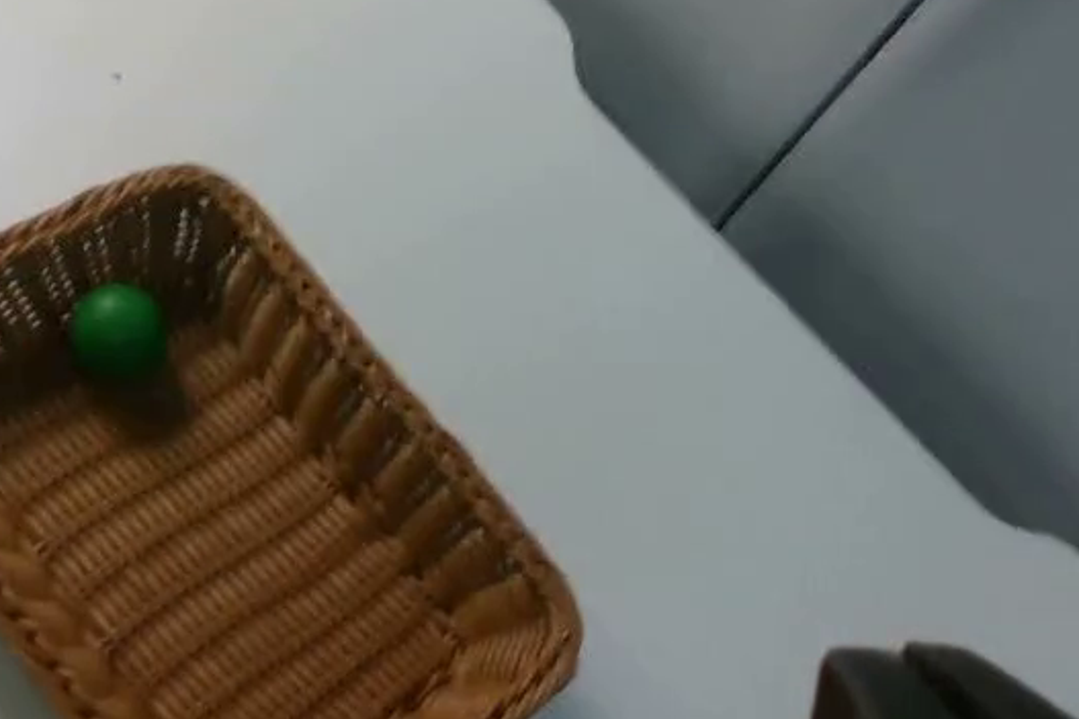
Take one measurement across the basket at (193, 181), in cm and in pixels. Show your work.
True size ≈ 18.9 cm
Opposite edges: (17, 652), (387, 367)
Apparent size = √((387 − 17)² + (652 − 367)²) = 467 px
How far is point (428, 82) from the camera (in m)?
0.71
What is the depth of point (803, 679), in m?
0.62
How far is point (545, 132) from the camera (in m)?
0.72
